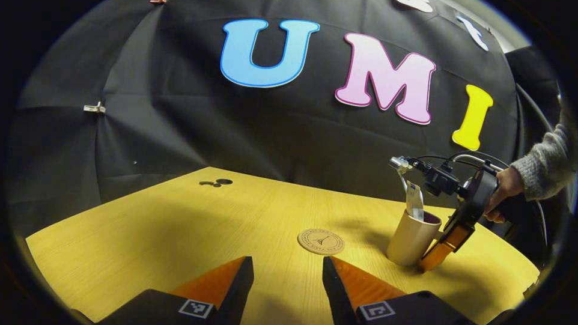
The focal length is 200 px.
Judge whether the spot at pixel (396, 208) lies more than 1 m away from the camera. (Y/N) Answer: N
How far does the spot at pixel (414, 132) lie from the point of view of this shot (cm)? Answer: ~56.9 cm
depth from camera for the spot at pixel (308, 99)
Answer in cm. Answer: ~57.6 cm
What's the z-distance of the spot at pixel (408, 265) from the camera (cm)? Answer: ~25.1 cm
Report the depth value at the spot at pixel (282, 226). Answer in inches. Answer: ~14.6 in
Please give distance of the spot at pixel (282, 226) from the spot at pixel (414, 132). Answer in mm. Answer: ~569 mm
